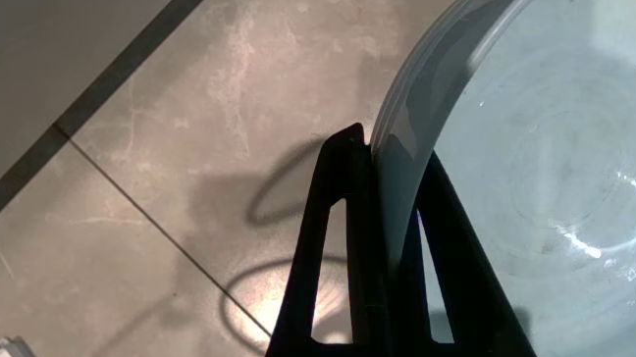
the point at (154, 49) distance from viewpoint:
64.0 cm
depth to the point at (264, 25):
63.5 cm
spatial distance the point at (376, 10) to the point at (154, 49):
22.5 cm
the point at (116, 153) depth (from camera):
64.7 cm
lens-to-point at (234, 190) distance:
63.6 cm
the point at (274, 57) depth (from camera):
63.4 cm
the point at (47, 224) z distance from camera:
64.7 cm
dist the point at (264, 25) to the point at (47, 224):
29.8 cm
